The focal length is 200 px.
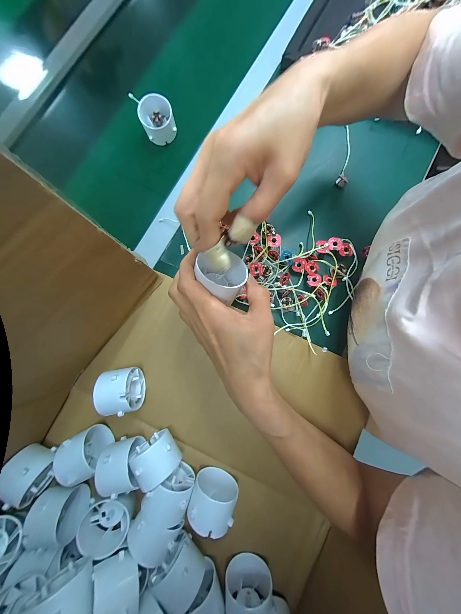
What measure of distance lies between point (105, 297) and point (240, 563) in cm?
35.3

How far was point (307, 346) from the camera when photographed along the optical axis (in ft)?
0.89

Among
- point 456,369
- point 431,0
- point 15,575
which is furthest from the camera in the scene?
point 431,0

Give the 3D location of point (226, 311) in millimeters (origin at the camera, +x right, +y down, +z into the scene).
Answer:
(-4, 4, 166)

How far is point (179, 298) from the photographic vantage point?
0.18 metres

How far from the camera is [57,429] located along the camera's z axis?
25.8 cm

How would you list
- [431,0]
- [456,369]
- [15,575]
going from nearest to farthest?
[456,369]
[15,575]
[431,0]

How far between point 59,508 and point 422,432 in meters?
0.35

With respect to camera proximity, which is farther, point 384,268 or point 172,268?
point 172,268

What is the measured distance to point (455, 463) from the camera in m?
0.14

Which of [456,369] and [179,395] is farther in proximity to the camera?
[179,395]

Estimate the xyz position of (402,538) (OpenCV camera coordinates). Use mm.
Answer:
(120, 162, 142)

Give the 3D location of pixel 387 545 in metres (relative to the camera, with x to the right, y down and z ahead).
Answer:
(0.111, 0.169, 0.144)

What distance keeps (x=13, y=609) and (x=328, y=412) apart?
34.4cm

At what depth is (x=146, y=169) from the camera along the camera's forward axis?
33.5 cm

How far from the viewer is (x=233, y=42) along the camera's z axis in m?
0.50

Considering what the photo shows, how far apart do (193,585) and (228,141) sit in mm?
379

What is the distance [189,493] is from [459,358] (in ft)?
0.88

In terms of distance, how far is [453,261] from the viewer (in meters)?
0.15

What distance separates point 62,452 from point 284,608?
30.8cm

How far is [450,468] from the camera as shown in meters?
0.14

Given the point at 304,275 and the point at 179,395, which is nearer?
the point at 179,395

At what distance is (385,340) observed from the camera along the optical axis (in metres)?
0.18
